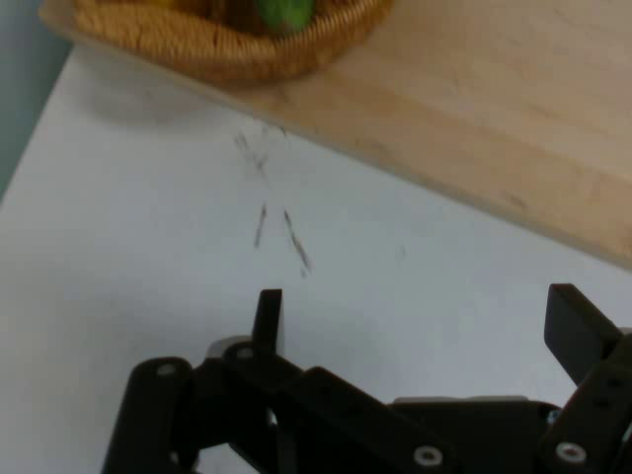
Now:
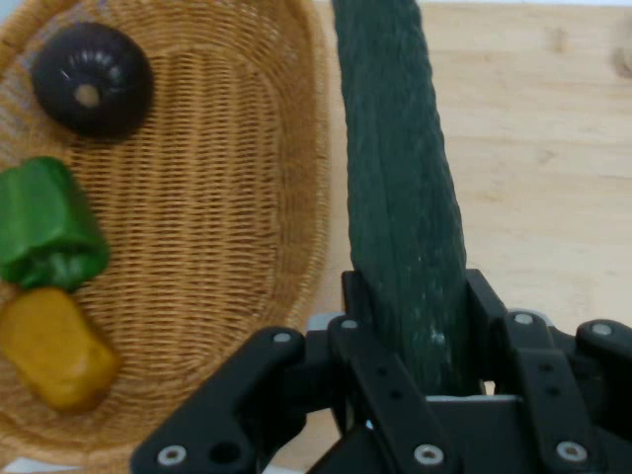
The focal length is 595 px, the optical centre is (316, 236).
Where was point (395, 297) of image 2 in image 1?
out of view
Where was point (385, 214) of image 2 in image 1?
out of view
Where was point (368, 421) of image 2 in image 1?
on the gripper
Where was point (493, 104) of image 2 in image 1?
out of view
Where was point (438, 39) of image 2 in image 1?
out of view
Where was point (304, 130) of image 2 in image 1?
out of view
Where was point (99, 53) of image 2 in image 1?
out of view
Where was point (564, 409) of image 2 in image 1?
on the gripper
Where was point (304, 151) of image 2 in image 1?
out of view
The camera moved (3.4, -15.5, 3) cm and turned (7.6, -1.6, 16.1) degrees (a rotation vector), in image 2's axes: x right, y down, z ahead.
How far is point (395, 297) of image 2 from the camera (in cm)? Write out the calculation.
Match in image 1: out of view, so can't triangulate
Depth by eye ~ 16.8 cm
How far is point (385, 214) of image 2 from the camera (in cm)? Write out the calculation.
Match in image 1: out of view, so can't triangulate
Depth by eye ~ 17.9 cm
